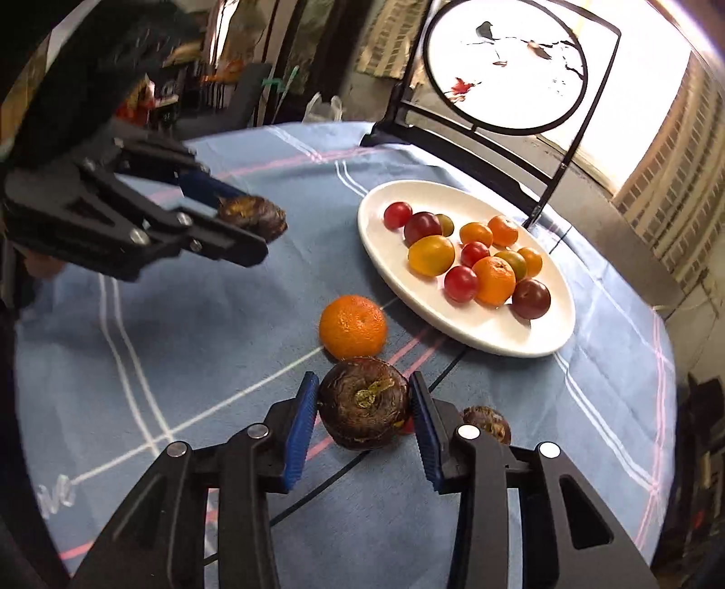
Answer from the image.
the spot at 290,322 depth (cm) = 19.4
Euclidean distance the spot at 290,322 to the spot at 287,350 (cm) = 2.3
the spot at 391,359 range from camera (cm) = 19.5
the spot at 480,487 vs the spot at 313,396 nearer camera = spot at 480,487
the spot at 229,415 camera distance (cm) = 14.1
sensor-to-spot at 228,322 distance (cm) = 17.9
